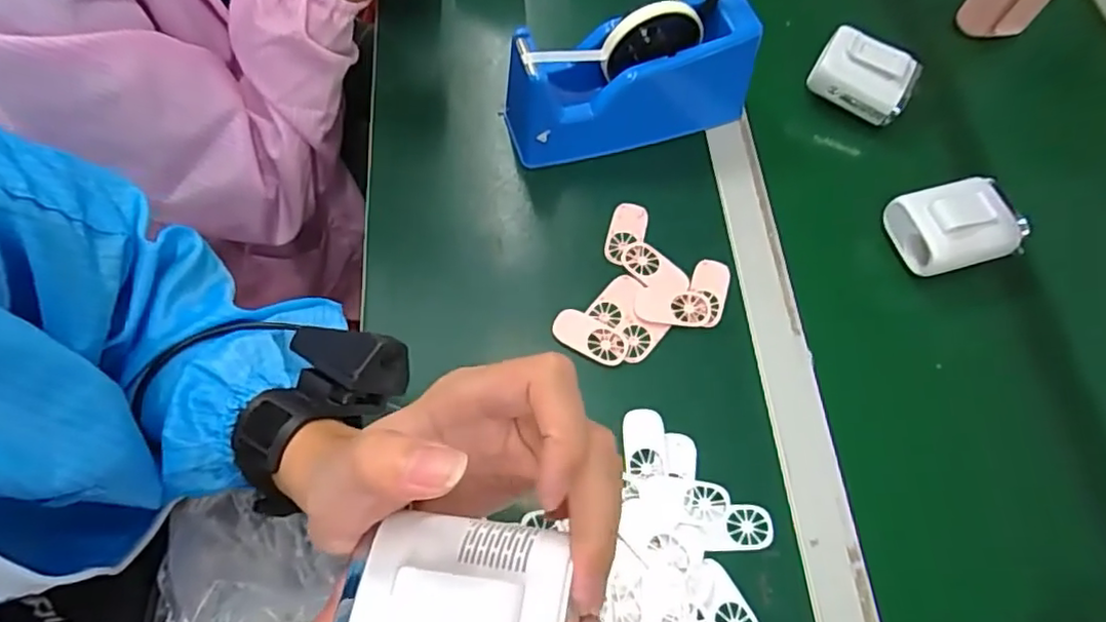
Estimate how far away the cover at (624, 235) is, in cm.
51.6
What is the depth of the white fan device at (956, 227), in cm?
49.9
